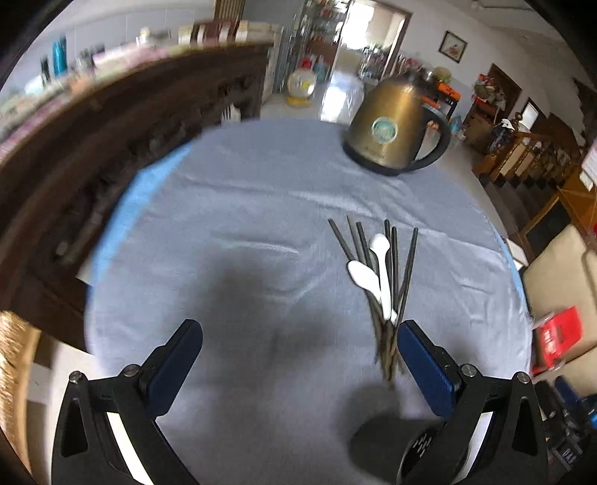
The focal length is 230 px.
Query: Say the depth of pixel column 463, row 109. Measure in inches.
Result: Somewhere near 114.0 in.
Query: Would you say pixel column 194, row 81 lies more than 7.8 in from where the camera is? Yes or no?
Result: Yes.
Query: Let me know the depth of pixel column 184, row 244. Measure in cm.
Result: 27.2 cm from the camera.
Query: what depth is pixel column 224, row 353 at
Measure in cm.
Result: It's about 21.3 cm away.
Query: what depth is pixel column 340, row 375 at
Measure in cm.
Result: Somewhere near 22.2 cm.
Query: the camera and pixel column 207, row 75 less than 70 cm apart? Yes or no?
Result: Yes.
